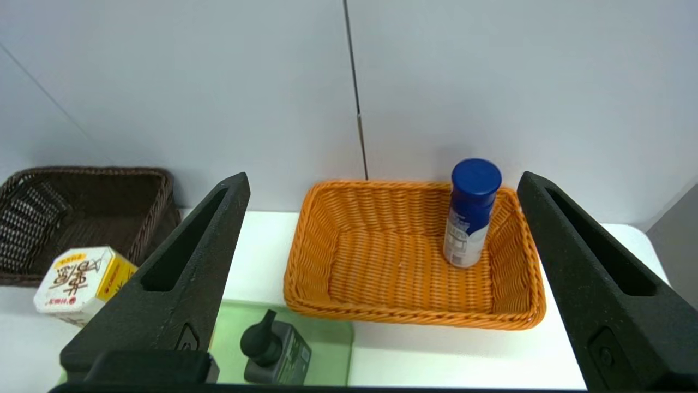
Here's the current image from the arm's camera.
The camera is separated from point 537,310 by 373 mm.
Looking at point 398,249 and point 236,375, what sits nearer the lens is point 236,375.
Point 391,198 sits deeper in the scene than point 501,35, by 188 mm.
